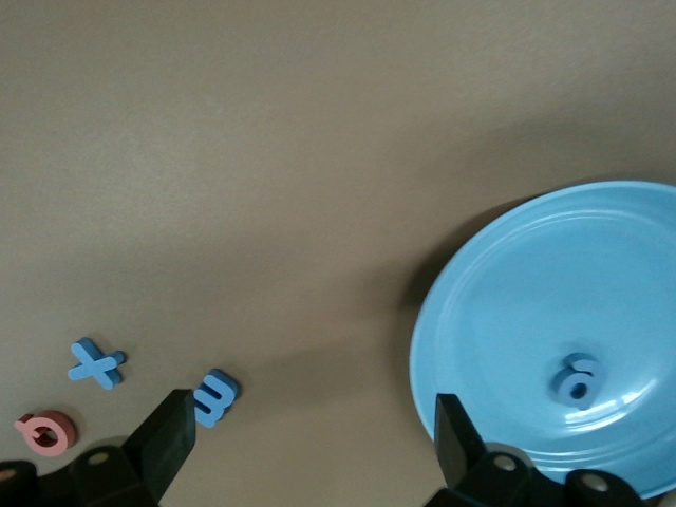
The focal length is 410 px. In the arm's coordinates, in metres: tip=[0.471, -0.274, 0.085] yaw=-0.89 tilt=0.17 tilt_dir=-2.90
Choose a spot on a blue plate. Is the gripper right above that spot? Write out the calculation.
Blue plate: pixel (568, 275)
Spot straight below the gripper: (335, 323)
Gap right in the picture ≈ 0.135 m
Gap up in the picture ≈ 0.033 m
Picture right, in the arm's axes = (cos(yaw), sin(yaw)) = (cos(-0.89), sin(-0.89)) = (0.629, -0.777)
Picture up, in the arm's axes = (-sin(yaw), cos(yaw)) = (0.777, 0.629)
Move = gap right × picture right + gap up × picture up = 0.135 × (0.629, -0.777) + 0.033 × (0.777, 0.629) = (0.111, -0.084) m
Target = tip + move = (0.471, -0.274) + (0.111, -0.084) = (0.582, -0.358) m
Distance to move = √(0.111² + (-0.084)²) = 0.139 m
Lined up (within 0.02 m)? 0.139 ≥ 0.02, so no
